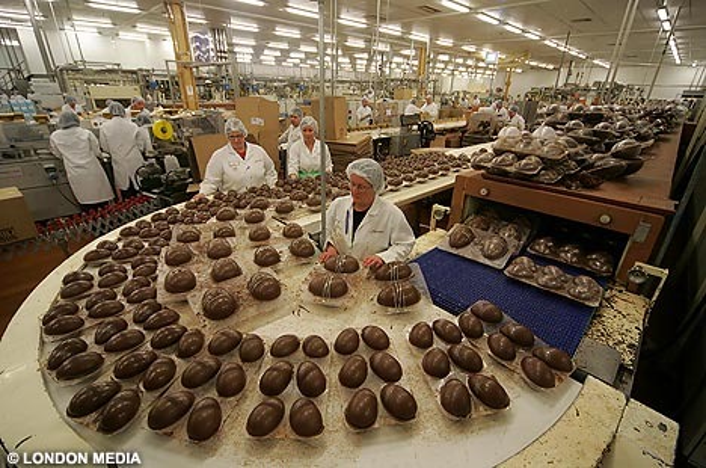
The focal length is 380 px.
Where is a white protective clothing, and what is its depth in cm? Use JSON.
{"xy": [370, 231], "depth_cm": 182.5}
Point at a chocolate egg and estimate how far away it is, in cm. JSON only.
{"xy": [92, 399], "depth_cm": 91.9}
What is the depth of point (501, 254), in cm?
146.4
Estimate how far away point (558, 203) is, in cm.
142.6
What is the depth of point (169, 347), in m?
1.077
